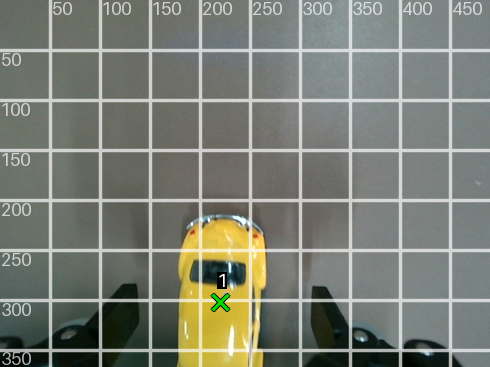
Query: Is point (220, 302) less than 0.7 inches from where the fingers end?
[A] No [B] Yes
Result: A
